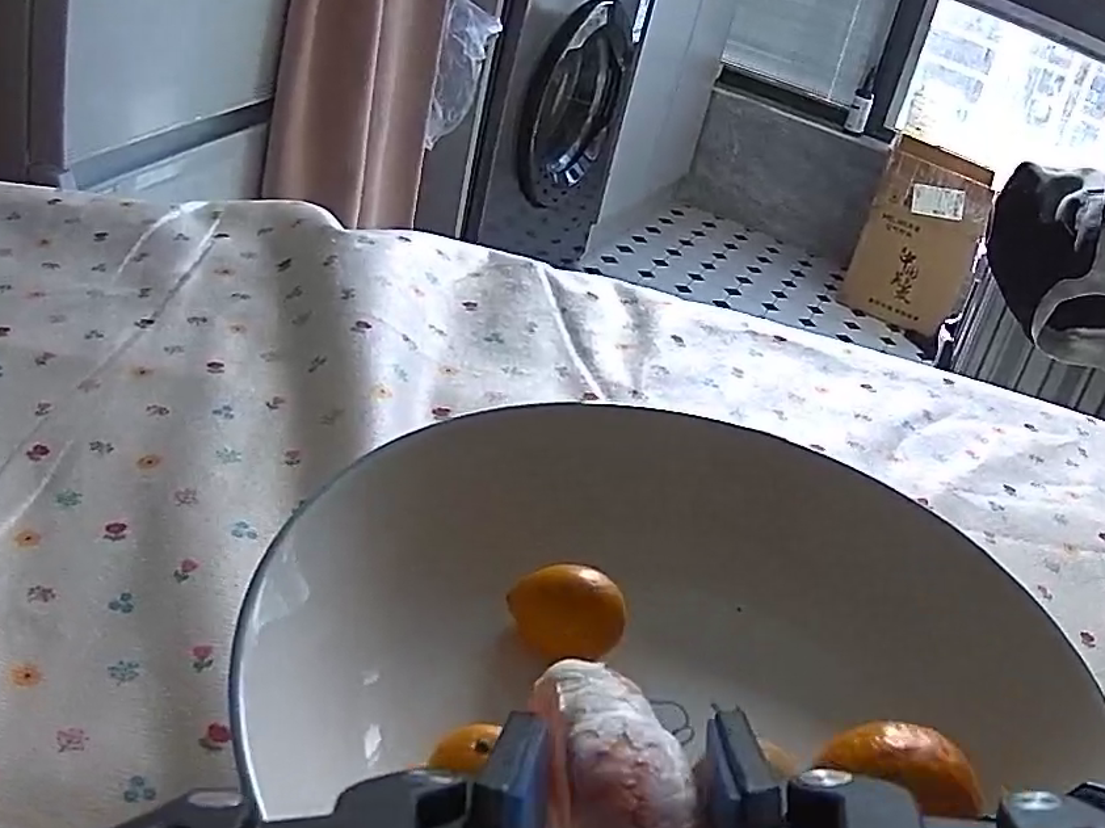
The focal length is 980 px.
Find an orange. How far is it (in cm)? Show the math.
Pixel: (567, 608)
Endpoints: (511, 615), (627, 609)
Size in the image = √((627 - 511)² + (615 - 609)²) = 116 px
True size ≈ 2.8 cm
Distance from the camera = focal length × true size / size in the image = 980 × 2.8 / 116 = 23.7 cm
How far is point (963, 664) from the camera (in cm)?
25.0
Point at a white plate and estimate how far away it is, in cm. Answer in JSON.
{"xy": [786, 589], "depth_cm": 26.8}
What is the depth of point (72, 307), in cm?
31.8
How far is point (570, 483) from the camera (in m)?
0.262
